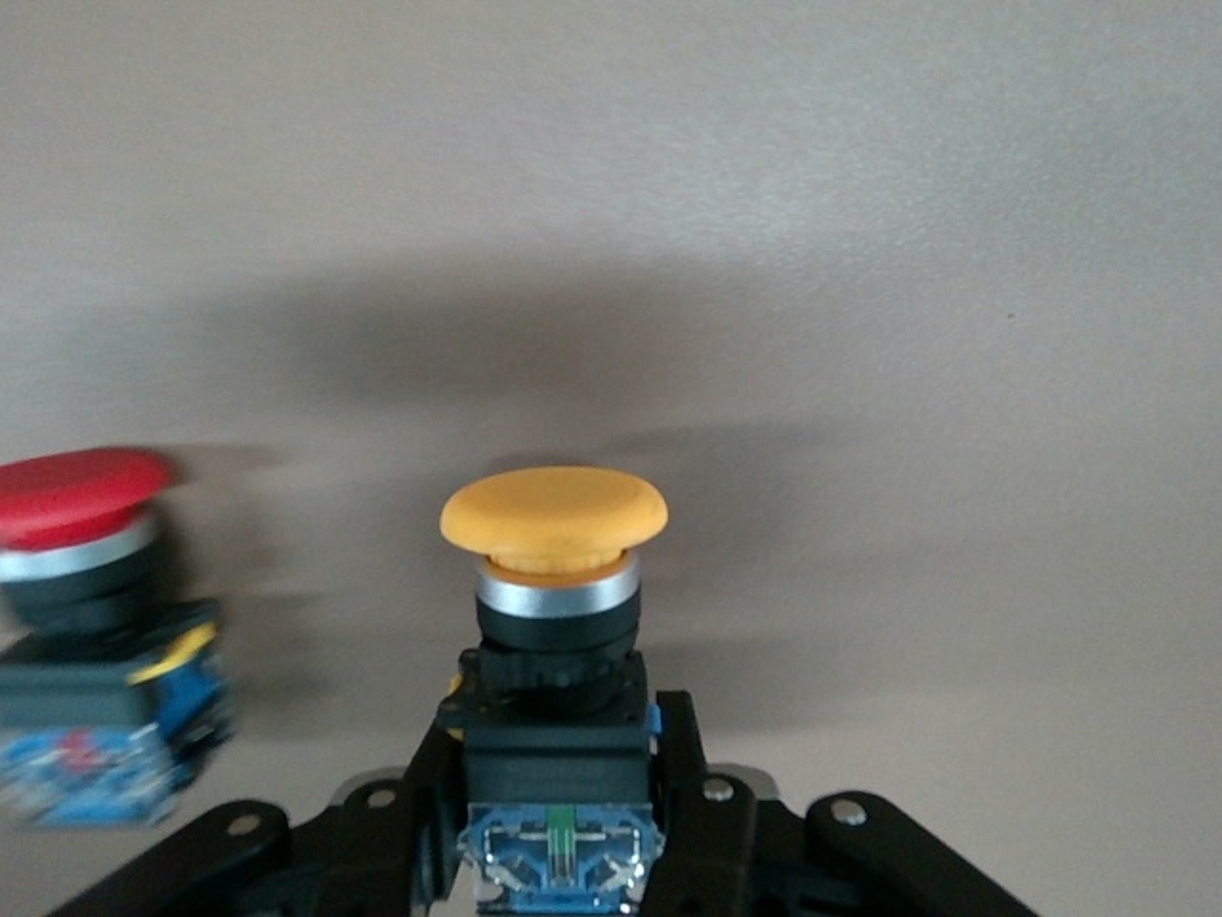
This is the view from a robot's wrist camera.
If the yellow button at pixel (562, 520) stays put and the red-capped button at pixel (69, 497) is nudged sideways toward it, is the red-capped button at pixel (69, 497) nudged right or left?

right

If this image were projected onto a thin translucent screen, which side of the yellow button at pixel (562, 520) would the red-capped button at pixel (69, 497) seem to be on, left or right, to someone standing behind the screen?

right

